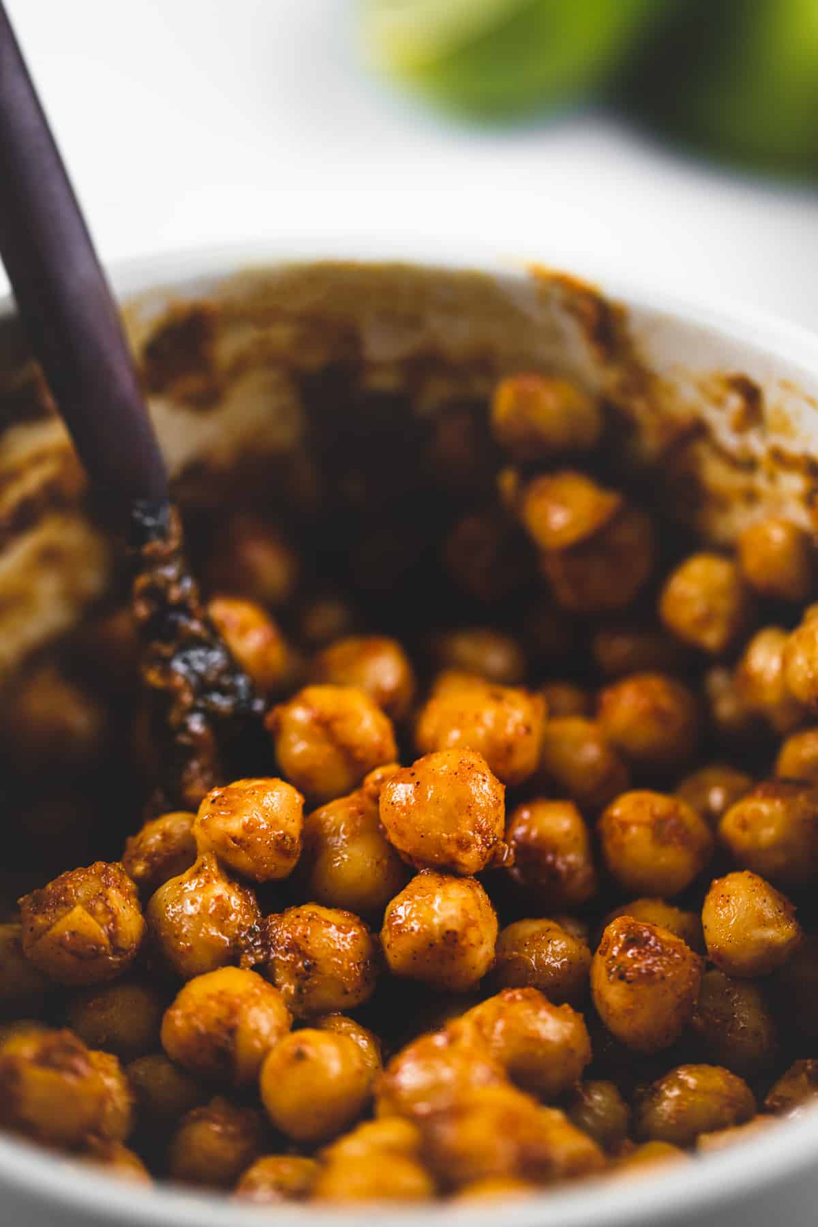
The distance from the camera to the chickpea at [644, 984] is 16cm.
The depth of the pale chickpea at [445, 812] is 17cm.
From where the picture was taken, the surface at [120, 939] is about 17cm away.
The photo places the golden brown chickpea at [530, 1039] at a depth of 16cm.
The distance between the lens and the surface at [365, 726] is 19cm.
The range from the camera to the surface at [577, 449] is 21cm.
